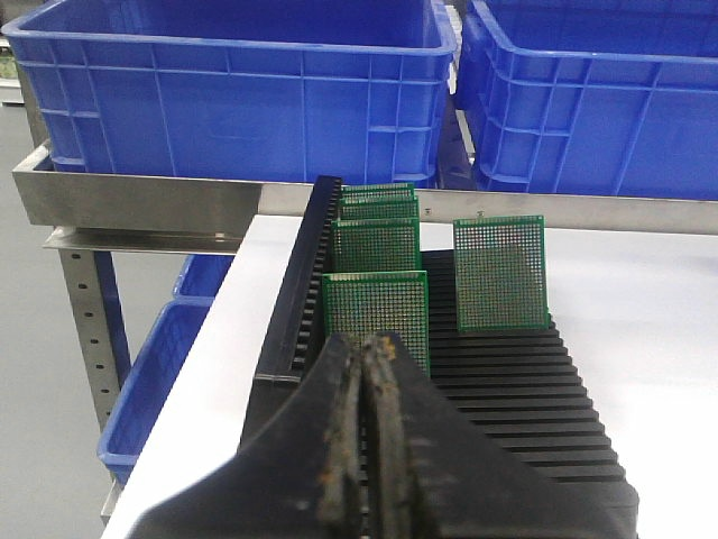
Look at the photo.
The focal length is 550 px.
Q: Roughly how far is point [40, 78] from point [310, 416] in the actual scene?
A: 0.559 metres
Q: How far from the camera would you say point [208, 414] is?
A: 0.337 metres
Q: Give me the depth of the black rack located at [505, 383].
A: 0.325 metres
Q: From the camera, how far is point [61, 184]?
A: 0.582 metres
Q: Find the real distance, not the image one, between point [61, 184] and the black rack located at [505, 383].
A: 0.496 metres
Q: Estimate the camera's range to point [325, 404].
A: 0.090 metres
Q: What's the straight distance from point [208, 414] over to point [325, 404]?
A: 0.272 metres
